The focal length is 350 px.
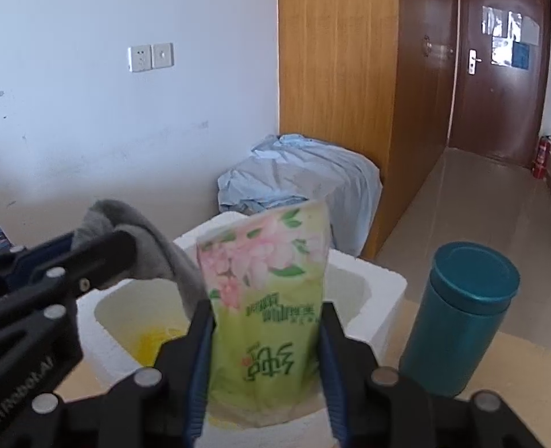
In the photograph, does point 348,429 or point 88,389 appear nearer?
point 348,429

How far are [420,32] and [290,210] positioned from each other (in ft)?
6.257

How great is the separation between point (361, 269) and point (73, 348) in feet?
0.657

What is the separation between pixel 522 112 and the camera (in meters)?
2.892

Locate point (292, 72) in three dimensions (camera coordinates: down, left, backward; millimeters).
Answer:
(-731, -87, -1593)

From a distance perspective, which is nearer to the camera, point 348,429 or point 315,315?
point 348,429

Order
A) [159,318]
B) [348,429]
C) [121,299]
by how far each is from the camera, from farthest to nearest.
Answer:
[159,318] > [121,299] > [348,429]

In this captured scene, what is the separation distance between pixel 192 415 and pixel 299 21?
1.694 metres

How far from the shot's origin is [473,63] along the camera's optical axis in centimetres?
299.0

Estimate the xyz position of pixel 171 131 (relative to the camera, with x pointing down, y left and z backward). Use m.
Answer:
(-0.337, 0.375, -1.207)

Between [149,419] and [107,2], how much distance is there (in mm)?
1139

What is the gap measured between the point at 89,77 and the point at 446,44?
262.7 cm

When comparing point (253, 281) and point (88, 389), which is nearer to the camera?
point (253, 281)

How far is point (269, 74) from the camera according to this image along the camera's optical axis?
157.2 cm

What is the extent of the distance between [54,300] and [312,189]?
125.5cm

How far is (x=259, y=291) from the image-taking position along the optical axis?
0.112m

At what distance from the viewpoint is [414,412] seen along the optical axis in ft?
0.217

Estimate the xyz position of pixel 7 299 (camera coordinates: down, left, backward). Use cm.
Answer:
(2.5, 8.6, -8.7)

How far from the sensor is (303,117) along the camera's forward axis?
65.86 inches

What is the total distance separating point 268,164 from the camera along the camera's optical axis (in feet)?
5.011

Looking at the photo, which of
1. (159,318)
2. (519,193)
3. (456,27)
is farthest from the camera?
(456,27)

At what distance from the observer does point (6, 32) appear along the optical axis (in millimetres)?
605

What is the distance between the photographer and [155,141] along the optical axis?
1.159m
